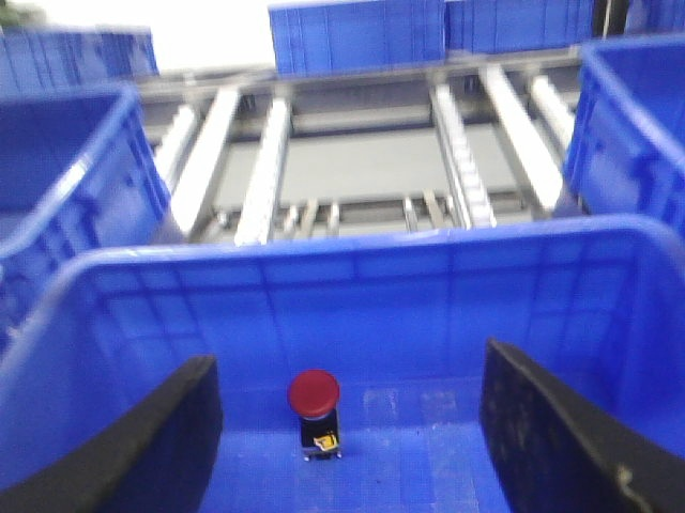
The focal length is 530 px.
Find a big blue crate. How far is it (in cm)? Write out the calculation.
Position in the image: (371, 34)
Opposite edges: (273, 42), (444, 30)
Size in the image = √((444 - 273)² + (42 - 30)²) = 171 px
True size ≈ 42.7 cm
Distance from the camera = focal length · true size / size in the image = 530 · 42.7 / 171 = 132.3 cm
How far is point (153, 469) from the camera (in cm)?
8.1
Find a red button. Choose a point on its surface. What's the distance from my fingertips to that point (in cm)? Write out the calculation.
Where the fingertips would meet: pixel (352, 388), depth ≈ 11.7 cm
Red button: pixel (315, 389), depth ≈ 38.8 cm
Forward = object depth - fingertip depth = 38.8 - 11.7 = 27.1 cm
Right of the fingertips ≈ -2.1 cm
Down from the fingertips ≈ 7.5 cm
Straight-line distance = √(forward² + right² + down²) = √(27.1² + (-2.1)² + 7.5²) = 28.2 cm
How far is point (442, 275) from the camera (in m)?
0.390
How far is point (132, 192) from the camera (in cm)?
60.8
